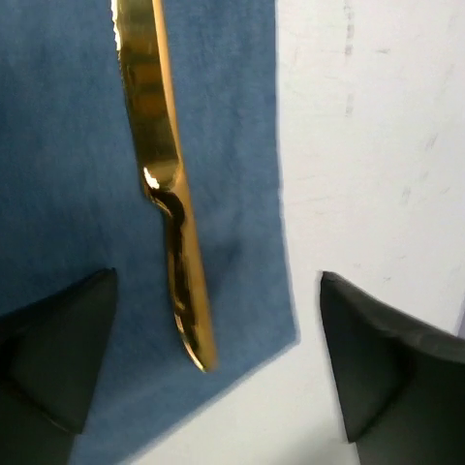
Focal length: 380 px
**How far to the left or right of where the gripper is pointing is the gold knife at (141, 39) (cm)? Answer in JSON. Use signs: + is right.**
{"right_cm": -2.5}

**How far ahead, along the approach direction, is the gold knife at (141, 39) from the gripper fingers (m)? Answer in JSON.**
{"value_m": 0.051}

